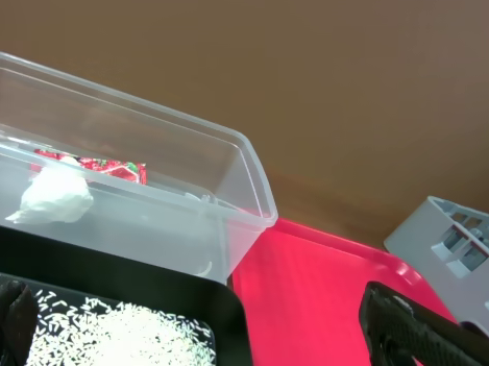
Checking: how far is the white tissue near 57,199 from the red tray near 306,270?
approx. 29.9 centimetres
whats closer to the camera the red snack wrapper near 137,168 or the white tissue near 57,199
the white tissue
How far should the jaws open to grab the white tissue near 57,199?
approx. 5.3 centimetres
